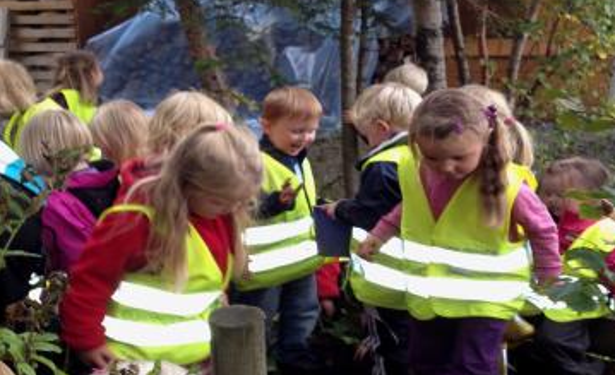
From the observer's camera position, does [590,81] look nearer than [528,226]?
No

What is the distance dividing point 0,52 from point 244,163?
8346mm

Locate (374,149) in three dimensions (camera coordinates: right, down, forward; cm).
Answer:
(30, -17, 489)

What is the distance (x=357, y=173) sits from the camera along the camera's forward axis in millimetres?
7113

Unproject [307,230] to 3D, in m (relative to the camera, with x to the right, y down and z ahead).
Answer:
(0.00, 0.19, 4.95)

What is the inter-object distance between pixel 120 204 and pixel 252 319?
143cm

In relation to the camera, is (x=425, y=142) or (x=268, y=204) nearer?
(x=425, y=142)

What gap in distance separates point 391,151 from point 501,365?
39.6 inches

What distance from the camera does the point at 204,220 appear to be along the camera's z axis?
3.65 m

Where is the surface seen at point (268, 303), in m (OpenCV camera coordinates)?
(-0.18, 0.53, 4.97)

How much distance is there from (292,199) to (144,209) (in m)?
1.44

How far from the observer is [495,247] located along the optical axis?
411 centimetres

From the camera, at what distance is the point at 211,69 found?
22.9ft

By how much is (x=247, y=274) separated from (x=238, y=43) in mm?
3963

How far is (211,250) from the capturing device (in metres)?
3.67

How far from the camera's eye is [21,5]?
11.3m

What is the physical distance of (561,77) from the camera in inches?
314

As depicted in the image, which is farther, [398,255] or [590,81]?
[590,81]

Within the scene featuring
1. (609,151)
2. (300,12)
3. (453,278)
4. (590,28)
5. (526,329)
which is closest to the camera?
(453,278)

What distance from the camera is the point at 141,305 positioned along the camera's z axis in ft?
11.7

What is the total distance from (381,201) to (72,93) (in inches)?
84.3

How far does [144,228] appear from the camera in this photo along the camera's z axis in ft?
11.4

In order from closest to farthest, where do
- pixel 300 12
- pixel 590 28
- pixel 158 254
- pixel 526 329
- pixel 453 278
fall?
pixel 158 254 → pixel 453 278 → pixel 526 329 → pixel 300 12 → pixel 590 28
